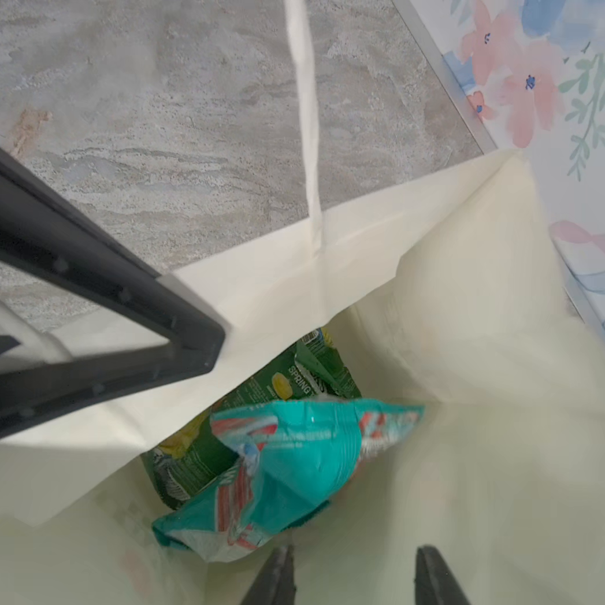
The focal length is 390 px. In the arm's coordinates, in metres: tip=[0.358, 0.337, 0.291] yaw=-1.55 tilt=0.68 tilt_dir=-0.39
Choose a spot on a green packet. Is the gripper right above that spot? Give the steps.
Green packet: at (297, 371)
Going straight down, the gripper lands at: (257, 451)
Error right in the picture ≈ 0.018 m
Error up in the picture ≈ 0.061 m
Picture right, in the arm's axes = (cos(yaw), sin(yaw)) = (cos(-1.55), sin(-1.55)) = (0.021, -1.000)
Picture up, in the arm's axes = (-sin(yaw), cos(yaw)) = (1.000, 0.021)
Move = error right × picture right + error up × picture up = 0.018 × (0.021, -1.000) + 0.061 × (1.000, 0.021) = (0.061, -0.017) m
Goal = tip + move = (0.358, 0.337) + (0.061, -0.017) = (0.419, 0.320) m
Distance to move = √(0.061² + (-0.017)²) = 0.063 m
Lined up (within 0.02 m)? 0.063 ≥ 0.02, so no
